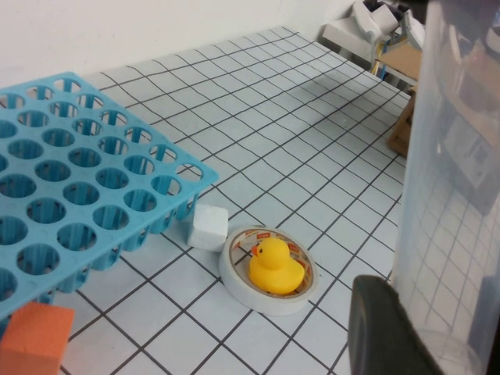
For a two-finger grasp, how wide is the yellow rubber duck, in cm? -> 4.0 cm
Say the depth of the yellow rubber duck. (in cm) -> 42.0 cm
